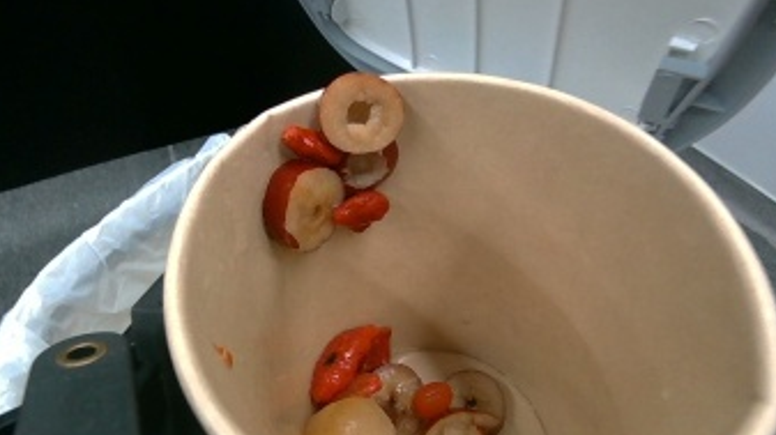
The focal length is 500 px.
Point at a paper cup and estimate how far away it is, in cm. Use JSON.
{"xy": [484, 286], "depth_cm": 14.2}
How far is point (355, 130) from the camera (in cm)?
9.9
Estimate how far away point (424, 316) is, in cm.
16.0
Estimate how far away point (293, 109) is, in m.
0.096
